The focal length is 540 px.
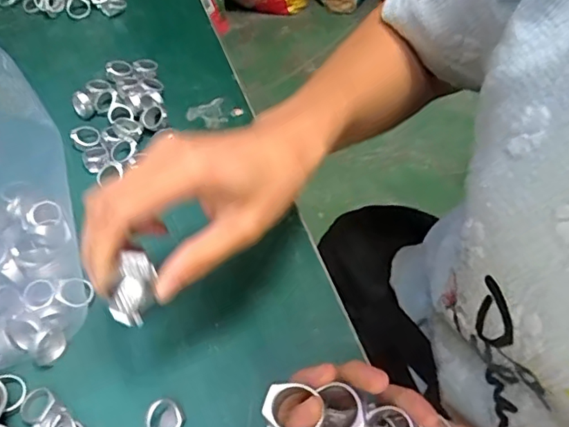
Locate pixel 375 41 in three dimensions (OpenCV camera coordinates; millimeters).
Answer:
(64, -122, 389)

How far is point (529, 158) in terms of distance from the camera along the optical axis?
9.60 inches

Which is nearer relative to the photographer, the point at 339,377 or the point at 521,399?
the point at 339,377

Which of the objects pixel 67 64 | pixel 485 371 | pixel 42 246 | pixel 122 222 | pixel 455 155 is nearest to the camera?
pixel 122 222

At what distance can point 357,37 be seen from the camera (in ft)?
1.315

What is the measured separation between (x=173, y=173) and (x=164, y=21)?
333 mm

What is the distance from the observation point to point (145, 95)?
43.6 centimetres

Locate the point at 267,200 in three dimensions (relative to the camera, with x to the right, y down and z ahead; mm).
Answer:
(-9, -7, 268)

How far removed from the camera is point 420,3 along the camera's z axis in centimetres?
35.9

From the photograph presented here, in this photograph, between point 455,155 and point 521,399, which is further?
point 455,155

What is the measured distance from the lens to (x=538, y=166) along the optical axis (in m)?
0.239

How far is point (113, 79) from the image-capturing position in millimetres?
466

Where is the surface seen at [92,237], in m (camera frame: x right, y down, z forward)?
(-0.088, 0.011, 0.239)

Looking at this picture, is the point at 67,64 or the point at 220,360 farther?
the point at 67,64

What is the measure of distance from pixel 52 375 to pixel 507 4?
0.326 metres

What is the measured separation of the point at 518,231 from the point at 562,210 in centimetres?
2.0

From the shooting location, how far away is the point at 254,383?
320mm

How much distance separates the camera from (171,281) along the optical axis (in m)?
0.254

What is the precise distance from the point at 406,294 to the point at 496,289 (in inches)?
7.81

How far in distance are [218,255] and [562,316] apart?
151 millimetres

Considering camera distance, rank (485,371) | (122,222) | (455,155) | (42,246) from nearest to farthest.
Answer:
(122,222)
(485,371)
(42,246)
(455,155)

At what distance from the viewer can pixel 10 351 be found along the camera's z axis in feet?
1.024

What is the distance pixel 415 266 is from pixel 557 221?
23.7 cm
